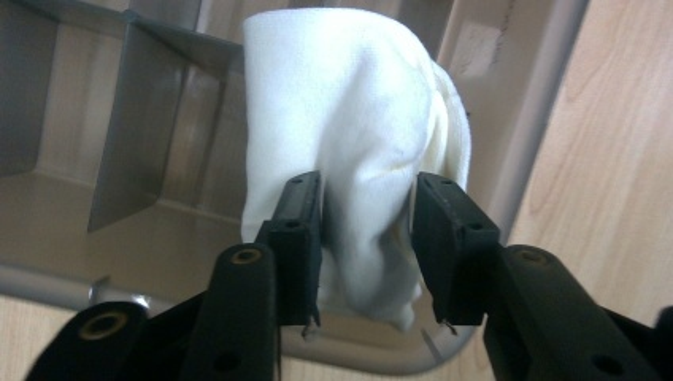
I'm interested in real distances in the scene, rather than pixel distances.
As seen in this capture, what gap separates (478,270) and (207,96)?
14.2 cm

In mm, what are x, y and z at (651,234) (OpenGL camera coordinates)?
(167, -23, -182)

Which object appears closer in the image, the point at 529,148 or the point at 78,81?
the point at 529,148

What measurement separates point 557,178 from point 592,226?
0.033 meters

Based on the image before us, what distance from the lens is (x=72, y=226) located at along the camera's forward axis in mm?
121

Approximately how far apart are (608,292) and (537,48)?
6.42 inches

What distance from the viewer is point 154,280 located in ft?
0.335

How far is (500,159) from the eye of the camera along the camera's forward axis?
0.095m

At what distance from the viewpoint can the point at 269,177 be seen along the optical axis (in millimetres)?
106

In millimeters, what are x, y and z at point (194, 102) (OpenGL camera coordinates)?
(-67, 42, -163)

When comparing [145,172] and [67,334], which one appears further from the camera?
[145,172]

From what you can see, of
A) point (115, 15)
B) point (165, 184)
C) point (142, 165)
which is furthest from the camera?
point (165, 184)

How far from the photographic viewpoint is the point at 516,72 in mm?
97

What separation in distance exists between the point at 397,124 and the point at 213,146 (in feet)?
0.345

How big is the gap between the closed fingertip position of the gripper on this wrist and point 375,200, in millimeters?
21

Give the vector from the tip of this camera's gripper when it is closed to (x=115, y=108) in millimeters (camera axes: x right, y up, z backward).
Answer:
(-84, 35, -1)

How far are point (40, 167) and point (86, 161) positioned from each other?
0.85 inches

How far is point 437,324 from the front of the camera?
0.099 meters

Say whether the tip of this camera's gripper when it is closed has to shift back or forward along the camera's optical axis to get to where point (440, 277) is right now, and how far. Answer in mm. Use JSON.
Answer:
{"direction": "back", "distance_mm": 34}

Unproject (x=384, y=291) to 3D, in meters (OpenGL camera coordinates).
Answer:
(0.013, -0.028, -0.096)

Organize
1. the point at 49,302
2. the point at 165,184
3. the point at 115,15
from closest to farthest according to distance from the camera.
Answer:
the point at 49,302, the point at 115,15, the point at 165,184

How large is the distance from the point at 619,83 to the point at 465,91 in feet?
0.334

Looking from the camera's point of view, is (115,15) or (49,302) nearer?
(49,302)

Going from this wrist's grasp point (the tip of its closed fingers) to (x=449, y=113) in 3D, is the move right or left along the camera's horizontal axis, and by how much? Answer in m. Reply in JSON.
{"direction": "right", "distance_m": 0.024}

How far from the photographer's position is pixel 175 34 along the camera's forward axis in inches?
4.65

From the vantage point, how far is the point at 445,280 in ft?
0.254

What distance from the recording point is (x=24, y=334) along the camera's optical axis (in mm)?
176
